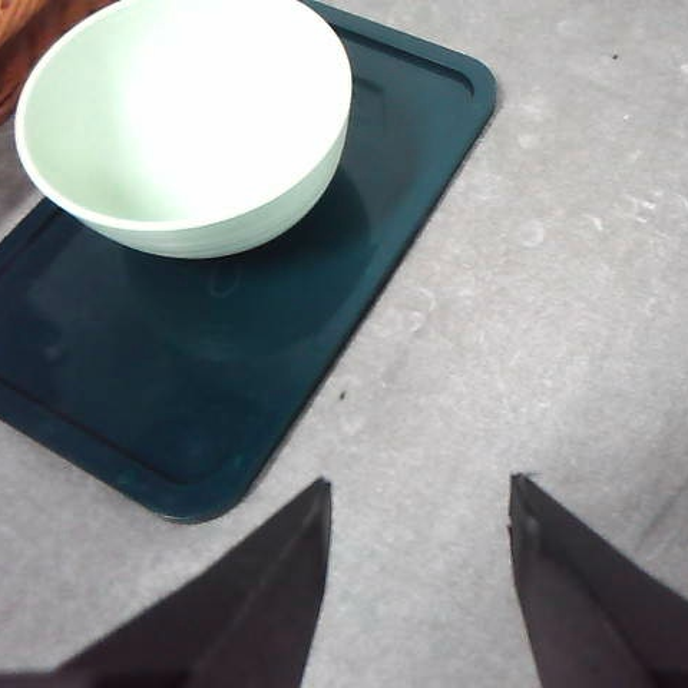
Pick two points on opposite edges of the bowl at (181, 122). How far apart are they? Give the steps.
Physical size ≈ 12.5 cm
Edges: (16, 129), (346, 129)
Apparent size = 346 − 16 = 330 px
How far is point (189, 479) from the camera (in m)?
0.251
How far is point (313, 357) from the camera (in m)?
0.270
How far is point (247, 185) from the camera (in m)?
0.309
